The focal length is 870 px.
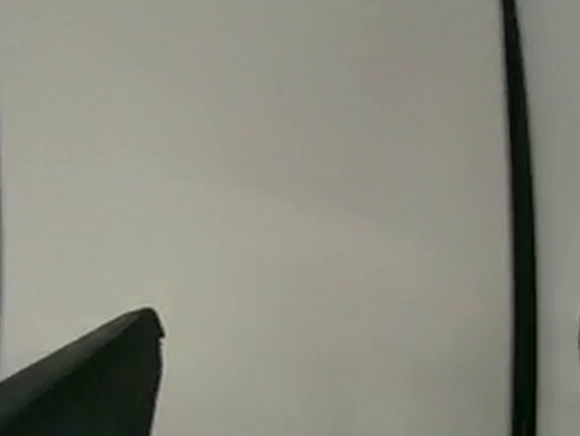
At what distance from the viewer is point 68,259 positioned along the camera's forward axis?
36.4cm

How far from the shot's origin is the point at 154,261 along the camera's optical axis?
0.341 m

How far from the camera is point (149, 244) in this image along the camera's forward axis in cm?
34.2

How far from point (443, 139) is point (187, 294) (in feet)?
0.378

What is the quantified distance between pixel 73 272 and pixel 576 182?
0.205 meters

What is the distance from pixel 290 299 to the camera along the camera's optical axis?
1.019 ft

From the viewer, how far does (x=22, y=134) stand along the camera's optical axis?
0.379 meters

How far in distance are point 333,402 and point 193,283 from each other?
7.1 centimetres

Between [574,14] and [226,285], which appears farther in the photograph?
[226,285]

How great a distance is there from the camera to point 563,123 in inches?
10.37

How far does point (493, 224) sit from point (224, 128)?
109 millimetres

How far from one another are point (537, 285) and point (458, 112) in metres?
0.062

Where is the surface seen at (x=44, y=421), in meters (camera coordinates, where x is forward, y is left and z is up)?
(0.106, 0.028, -0.024)

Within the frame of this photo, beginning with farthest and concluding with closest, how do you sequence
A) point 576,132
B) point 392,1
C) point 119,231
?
point 119,231 → point 392,1 → point 576,132

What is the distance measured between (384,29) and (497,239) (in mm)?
83

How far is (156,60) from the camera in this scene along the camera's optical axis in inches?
13.43

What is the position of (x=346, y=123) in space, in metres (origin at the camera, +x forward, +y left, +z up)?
(0.301, -0.020, 0.033)

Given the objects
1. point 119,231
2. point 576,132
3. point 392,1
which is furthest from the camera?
point 119,231

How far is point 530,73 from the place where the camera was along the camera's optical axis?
26.9cm

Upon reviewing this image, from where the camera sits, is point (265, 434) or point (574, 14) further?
point (265, 434)

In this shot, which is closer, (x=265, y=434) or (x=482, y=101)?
(x=482, y=101)

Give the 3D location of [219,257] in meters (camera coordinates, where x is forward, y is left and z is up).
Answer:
(0.325, 0.025, -0.015)

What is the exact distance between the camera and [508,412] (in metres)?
0.268
